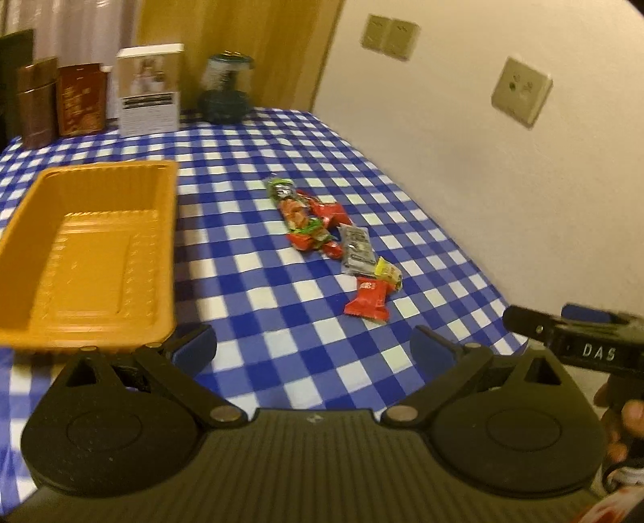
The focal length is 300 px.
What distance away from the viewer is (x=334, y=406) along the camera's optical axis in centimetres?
24.2

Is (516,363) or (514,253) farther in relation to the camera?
(514,253)

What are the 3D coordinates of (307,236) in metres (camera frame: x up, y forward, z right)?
(0.022, 0.373, -0.008)

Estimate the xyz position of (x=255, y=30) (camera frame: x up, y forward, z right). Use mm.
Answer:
(551, 578, -143)

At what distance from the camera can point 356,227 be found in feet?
1.35

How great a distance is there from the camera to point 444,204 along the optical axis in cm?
49.8

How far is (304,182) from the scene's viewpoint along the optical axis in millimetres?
510

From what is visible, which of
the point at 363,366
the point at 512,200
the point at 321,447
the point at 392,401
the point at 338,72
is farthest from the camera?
the point at 338,72

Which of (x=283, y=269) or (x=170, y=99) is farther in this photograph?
(x=170, y=99)

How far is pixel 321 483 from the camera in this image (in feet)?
0.14

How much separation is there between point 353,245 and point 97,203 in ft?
1.16

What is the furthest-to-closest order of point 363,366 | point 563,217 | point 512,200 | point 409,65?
point 409,65 > point 512,200 > point 563,217 > point 363,366

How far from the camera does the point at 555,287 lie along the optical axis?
0.33 meters

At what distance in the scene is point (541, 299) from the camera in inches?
13.81

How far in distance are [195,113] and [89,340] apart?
0.64 meters

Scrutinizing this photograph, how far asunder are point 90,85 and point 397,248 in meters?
0.67

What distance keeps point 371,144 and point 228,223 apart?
1.331 ft

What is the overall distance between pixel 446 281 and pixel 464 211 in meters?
0.14

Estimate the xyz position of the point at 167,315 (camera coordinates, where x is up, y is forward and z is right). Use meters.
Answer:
(-0.045, 0.202, -0.109)

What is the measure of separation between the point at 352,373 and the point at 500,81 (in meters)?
0.46

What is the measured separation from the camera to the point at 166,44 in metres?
0.46

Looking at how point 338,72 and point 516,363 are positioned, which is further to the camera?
point 338,72

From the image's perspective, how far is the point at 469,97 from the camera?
402mm
